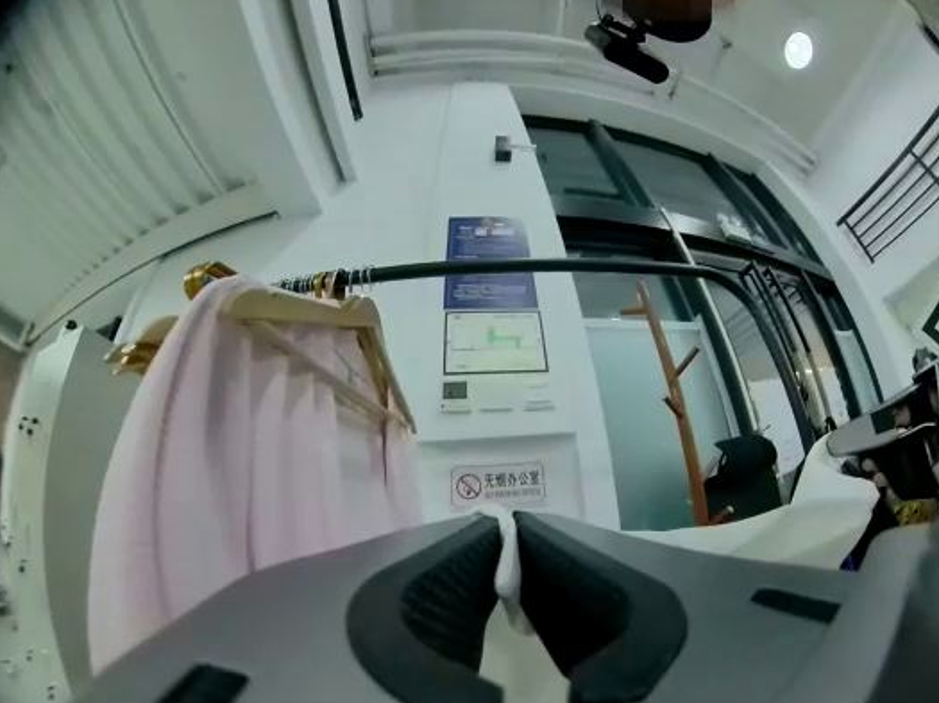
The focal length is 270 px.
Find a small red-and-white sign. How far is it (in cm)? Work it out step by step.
Pixel: (498, 487)
Endpoints: (449, 486), (545, 484)
Size in pixels = sqrt((545 - 449)**2 + (486 - 484)**2) = 96 px
Real size ~ 25.8 cm
Depth = focal length * real size / size in pixels = 270 * 25.8 / 96 = 72.6 cm
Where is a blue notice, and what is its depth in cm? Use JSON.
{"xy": [487, 290], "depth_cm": 85.4}
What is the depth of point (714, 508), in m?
0.82
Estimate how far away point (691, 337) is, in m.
1.34
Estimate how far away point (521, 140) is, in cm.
130.3
